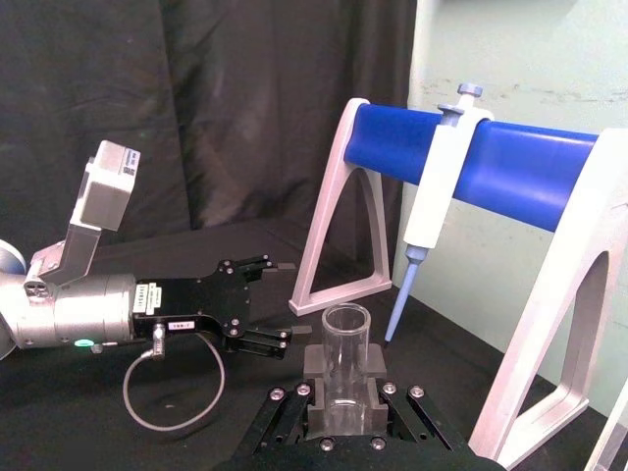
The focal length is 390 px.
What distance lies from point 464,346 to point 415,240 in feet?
0.69

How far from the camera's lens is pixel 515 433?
340mm

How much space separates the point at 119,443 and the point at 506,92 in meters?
0.76

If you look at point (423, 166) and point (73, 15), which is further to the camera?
point (73, 15)

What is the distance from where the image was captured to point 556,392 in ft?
1.24

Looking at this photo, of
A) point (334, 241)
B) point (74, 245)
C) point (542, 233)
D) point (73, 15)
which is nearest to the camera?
point (74, 245)

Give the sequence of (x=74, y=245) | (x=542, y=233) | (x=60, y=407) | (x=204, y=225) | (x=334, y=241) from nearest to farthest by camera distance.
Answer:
1. (x=74, y=245)
2. (x=60, y=407)
3. (x=542, y=233)
4. (x=204, y=225)
5. (x=334, y=241)

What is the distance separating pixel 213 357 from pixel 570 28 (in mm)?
702

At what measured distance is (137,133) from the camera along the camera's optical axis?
654 mm

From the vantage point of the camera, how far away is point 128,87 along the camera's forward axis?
61.9cm

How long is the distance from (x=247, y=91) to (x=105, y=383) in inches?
21.31

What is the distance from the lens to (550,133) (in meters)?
0.28

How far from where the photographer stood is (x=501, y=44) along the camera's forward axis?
0.68m

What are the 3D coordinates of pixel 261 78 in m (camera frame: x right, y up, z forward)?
(-0.097, 0.295, 0.722)

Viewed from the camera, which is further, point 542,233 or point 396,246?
point 396,246

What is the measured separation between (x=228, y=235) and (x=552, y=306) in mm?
594

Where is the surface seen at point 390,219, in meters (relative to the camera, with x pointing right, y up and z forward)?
(0.183, 0.041, 0.924)

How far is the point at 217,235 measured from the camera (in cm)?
74.5

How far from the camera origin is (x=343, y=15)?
2.401 feet

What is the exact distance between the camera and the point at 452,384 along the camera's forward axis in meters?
0.41

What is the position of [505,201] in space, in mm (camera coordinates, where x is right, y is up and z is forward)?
(149, 27, 297)

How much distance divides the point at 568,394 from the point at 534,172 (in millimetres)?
238

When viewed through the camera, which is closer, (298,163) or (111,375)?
(111,375)
